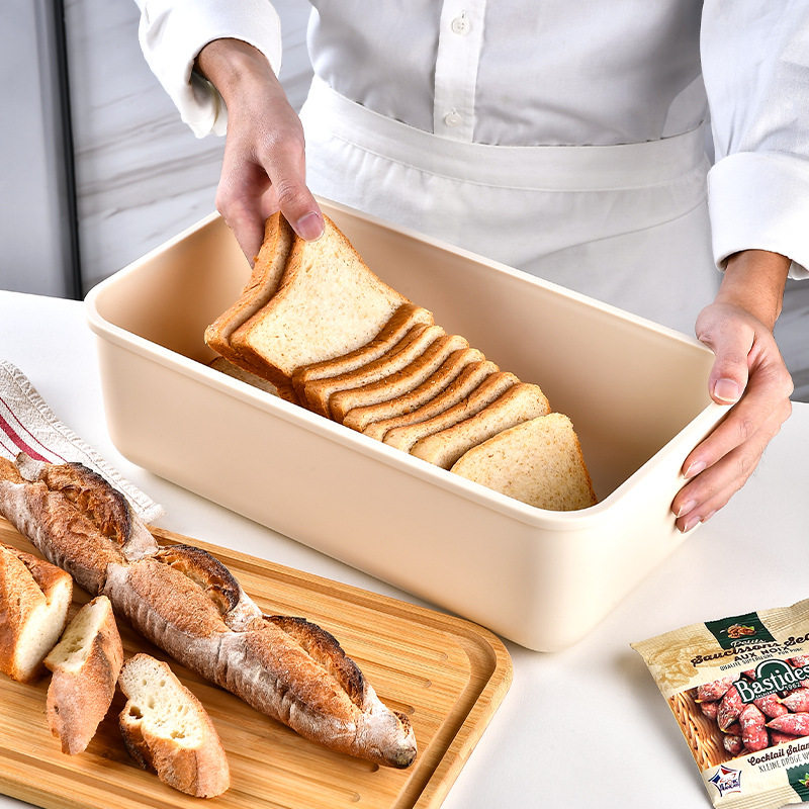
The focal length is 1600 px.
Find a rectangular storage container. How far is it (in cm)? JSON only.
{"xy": [389, 483], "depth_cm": 89.6}
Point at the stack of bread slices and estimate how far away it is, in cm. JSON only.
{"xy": [393, 371], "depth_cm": 103.7}
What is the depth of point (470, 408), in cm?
100.3
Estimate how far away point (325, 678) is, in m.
0.838
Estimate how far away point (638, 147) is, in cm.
120.6
